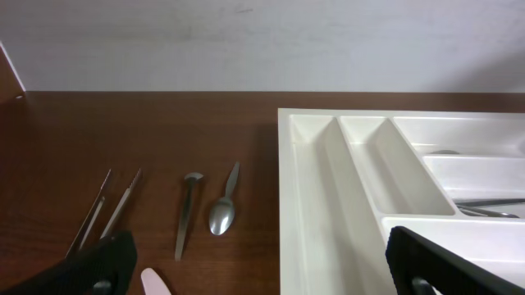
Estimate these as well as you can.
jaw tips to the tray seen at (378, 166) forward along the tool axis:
27.3 cm
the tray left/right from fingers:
right 17.2 cm
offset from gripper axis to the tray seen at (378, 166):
right 17.2 cm, then down 12.7 cm
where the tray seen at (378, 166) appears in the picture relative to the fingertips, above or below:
above
